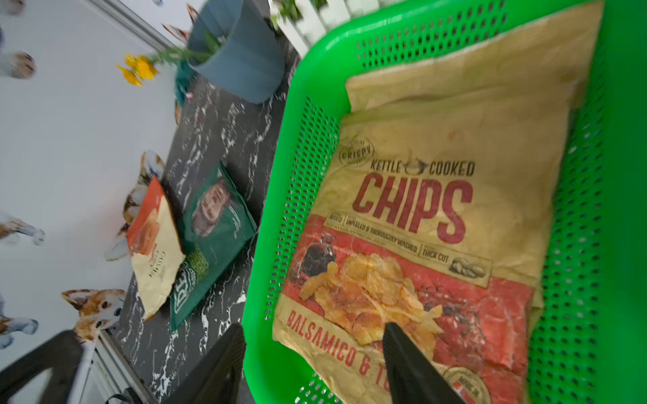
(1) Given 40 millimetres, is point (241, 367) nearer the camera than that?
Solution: no
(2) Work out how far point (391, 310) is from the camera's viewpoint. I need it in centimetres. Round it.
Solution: 20 centimetres
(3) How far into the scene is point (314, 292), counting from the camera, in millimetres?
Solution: 222 millimetres
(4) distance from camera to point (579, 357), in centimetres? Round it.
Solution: 13 centimetres
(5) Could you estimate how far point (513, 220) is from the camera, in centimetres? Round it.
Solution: 18 centimetres
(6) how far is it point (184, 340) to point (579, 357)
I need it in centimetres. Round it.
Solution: 52 centimetres
